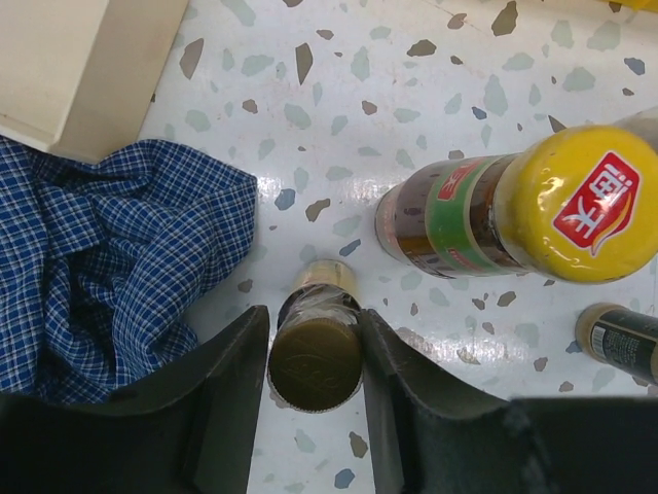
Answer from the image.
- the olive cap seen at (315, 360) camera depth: 11.6 cm
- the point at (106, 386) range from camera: 21.6 cm
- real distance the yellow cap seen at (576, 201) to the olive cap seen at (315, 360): 7.8 cm
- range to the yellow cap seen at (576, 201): 7.8 cm
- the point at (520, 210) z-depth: 8.1 cm
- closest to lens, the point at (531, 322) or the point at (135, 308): the point at (135, 308)
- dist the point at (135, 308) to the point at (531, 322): 24.5 cm
